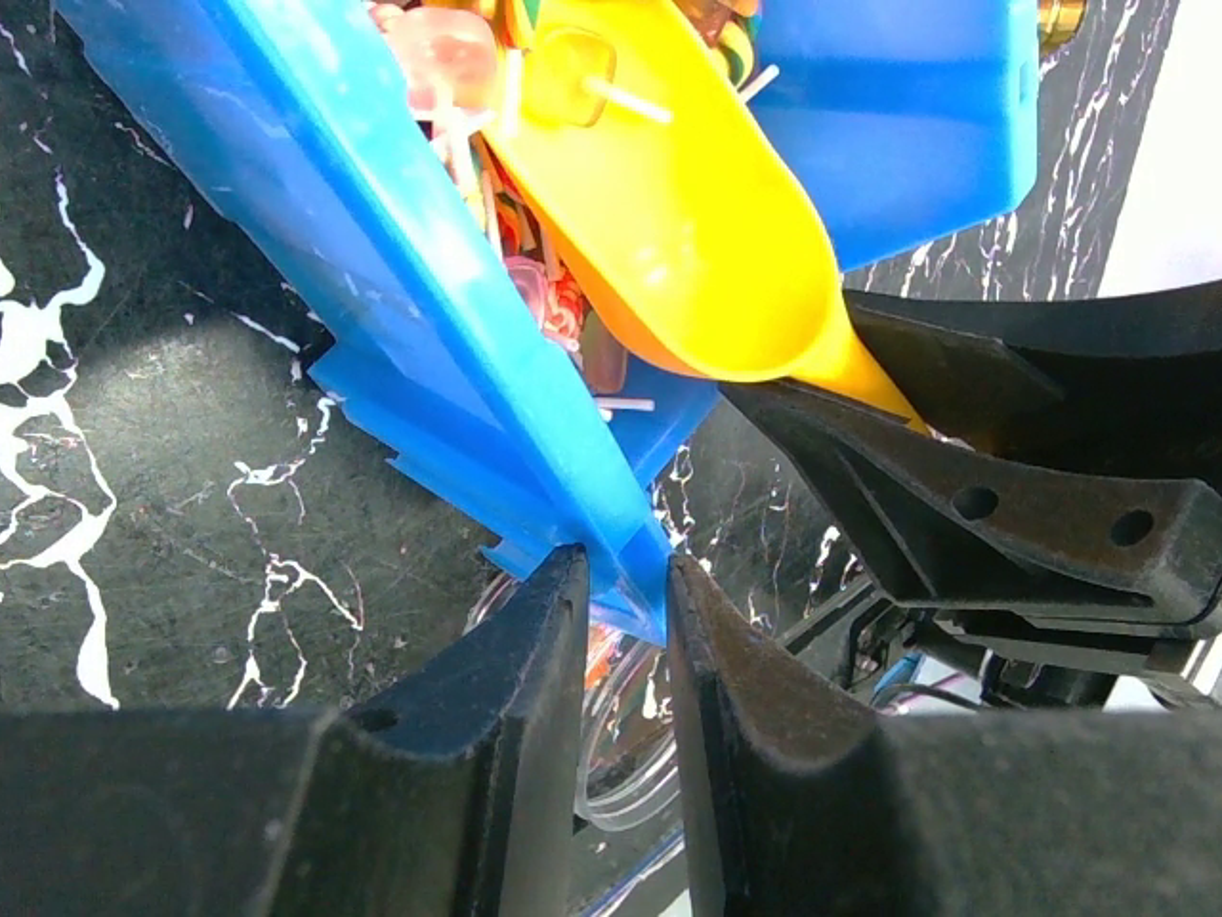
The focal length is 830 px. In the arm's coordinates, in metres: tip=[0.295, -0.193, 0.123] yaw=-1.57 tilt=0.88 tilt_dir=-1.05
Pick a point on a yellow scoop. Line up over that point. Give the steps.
Yellow scoop: at (671, 205)
Spot straight below the gripper: (623, 564)
Error right in the image ~ 0.067 m
Error up in the image ~ 0.048 m
Image right, in the arm's axes = (cos(yaw), sin(yaw)) = (cos(-1.57), sin(-1.57)) = (0.001, -1.000)
Image up, in the arm's axes = (-sin(yaw), cos(yaw)) = (1.000, 0.001)
Move = error right * image right + error up * image up = 0.067 * (0.001, -1.000) + 0.048 * (1.000, 0.001) = (0.048, -0.067) m
Goal = tip + move = (0.295, -0.193) + (0.048, -0.067) = (0.343, -0.260) m
Length of the move = sqrt(0.048**2 + (-0.067)**2) = 0.082 m
Lined up before moving (within 0.02 m)? 0.082 >= 0.02, so no
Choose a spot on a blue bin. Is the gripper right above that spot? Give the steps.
Blue bin: at (321, 128)
Spot straight below the gripper: (623, 564)
Error right in the image ~ -0.044 m
Error up in the image ~ 0.076 m
Image right, in the arm's axes = (cos(yaw), sin(yaw)) = (cos(-1.57), sin(-1.57)) = (0.001, -1.000)
Image up, in the arm's axes = (-sin(yaw), cos(yaw)) = (1.000, 0.001)
Move = error right * image right + error up * image up = -0.044 * (0.001, -1.000) + 0.076 * (1.000, 0.001) = (0.076, 0.044) m
Goal = tip + move = (0.295, -0.193) + (0.076, 0.044) = (0.371, -0.149) m
Length of the move = sqrt(0.076**2 + 0.044**2) = 0.088 m
Lined up (within 0.02 m)? 0.088 >= 0.02, so no
